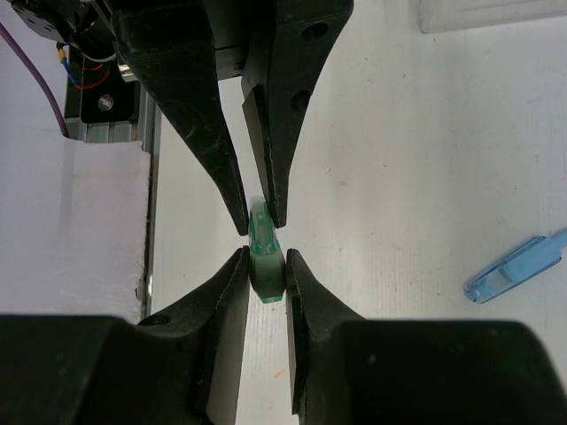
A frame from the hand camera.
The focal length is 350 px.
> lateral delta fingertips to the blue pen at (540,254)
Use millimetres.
231 mm right or so.
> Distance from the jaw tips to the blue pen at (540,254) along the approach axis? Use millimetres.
85 mm along the approach axis.
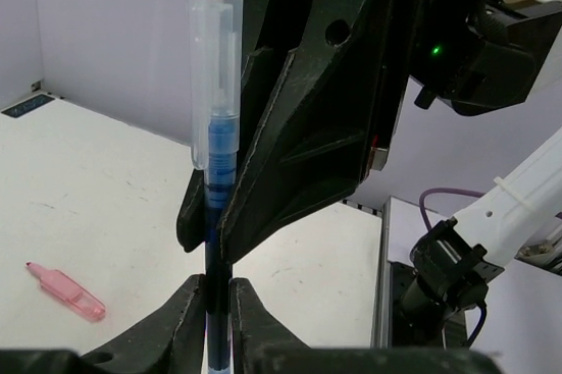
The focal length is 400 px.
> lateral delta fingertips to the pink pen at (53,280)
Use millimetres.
201 mm left or so.
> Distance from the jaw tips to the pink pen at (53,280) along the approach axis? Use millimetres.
171 mm along the approach axis.
